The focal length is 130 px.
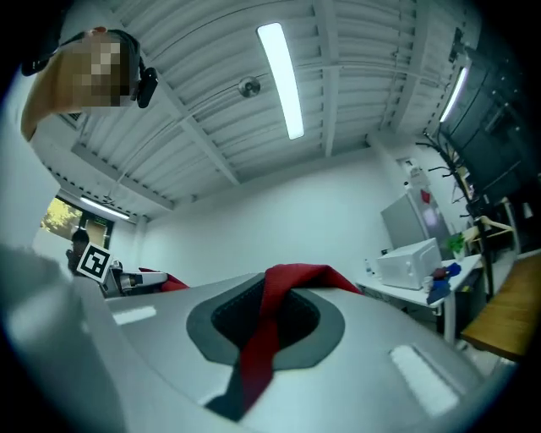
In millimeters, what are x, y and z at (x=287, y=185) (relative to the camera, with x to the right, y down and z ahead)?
(238, -400, 1921)

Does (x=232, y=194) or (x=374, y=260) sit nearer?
(x=374, y=260)

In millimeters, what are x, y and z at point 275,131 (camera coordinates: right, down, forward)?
(52, -1124, 1615)

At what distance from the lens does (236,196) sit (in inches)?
82.82

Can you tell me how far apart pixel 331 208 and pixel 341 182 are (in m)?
0.463

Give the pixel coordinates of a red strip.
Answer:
(270, 326)

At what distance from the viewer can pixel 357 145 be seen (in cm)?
195.3

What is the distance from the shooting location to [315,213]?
1.654m

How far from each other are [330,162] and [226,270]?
2299mm

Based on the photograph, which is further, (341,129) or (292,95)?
(341,129)

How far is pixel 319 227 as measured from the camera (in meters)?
1.573

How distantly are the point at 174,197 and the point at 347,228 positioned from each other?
3242 mm

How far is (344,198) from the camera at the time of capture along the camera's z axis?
162.6cm

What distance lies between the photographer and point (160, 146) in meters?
1.327

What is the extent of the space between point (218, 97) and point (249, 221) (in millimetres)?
1600

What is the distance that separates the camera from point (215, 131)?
142.2 cm

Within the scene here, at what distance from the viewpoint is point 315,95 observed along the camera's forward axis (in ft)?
3.941

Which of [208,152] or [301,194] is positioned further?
[301,194]
